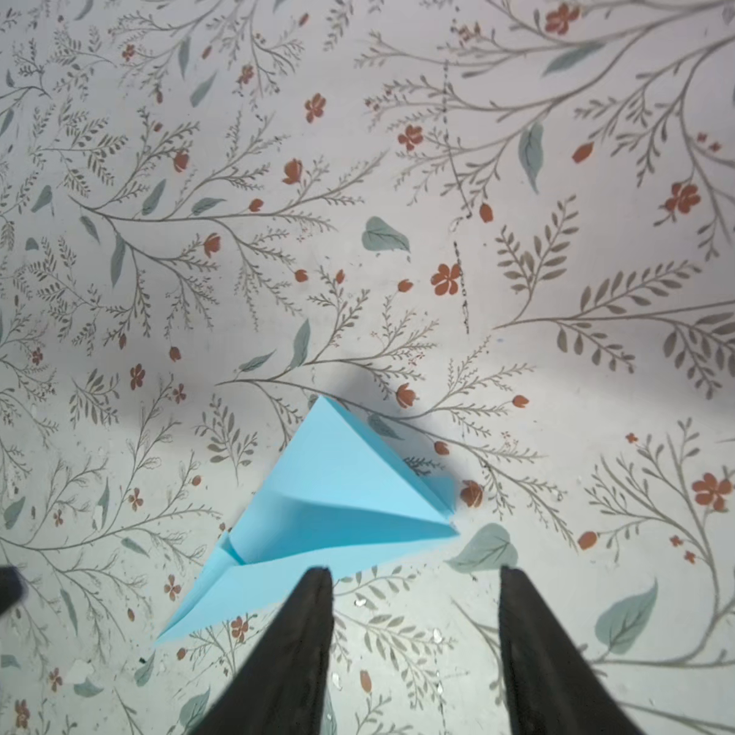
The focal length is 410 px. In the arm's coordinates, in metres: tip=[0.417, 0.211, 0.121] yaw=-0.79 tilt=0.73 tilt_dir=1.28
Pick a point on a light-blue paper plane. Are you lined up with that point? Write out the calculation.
Light-blue paper plane: at (343, 511)
Going straight down, the gripper lands at: (501, 509)
Error right in the image ≈ -0.071 m
Error up in the image ≈ -0.002 m
Image right, in the arm's axes = (cos(yaw), sin(yaw)) = (cos(-0.79), sin(-0.79)) = (0.704, -0.710)
Image up, in the arm's axes = (-sin(yaw), cos(yaw)) = (0.710, 0.704)
Move = error right × image right + error up × image up = -0.071 × (0.704, -0.710) + (-0.002) × (0.710, 0.704) = (-0.051, 0.049) m
Target = tip + move = (0.417, 0.211) + (-0.051, 0.049) = (0.366, 0.260) m
Distance to move = √((-0.051)² + 0.049²) = 0.071 m
Lined up (within 0.02 m)? 0.071 ≥ 0.02, so no
